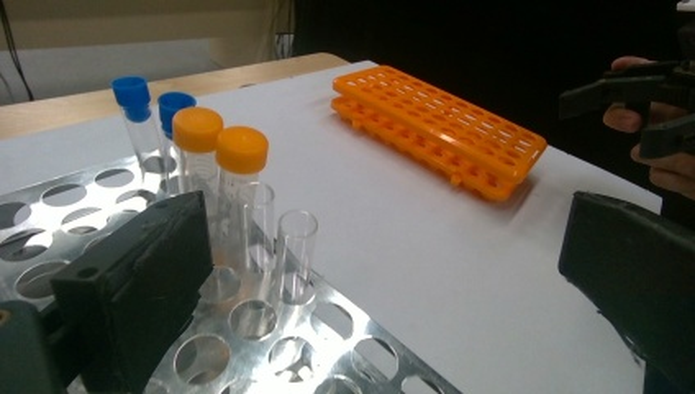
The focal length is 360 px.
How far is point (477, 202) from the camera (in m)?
0.38
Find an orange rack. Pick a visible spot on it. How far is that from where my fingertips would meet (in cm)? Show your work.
Where the fingertips would meet: pixel (378, 203), depth ≈ 11.2 cm
Orange rack: pixel (469, 143), depth ≈ 37.7 cm
Ahead = object depth - fingertip depth = 37.7 - 11.2 = 26.5 cm
Right of the fingertips ≈ 12.0 cm
Down from the fingertips ≈ -5.9 cm
Distance = sqrt(ahead^2 + right^2 + down^2) = sqrt(26.5^2 + 12.0^2 + (-5.9)^2) = 29.7 cm
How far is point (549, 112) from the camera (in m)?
1.00
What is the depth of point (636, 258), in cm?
7.3
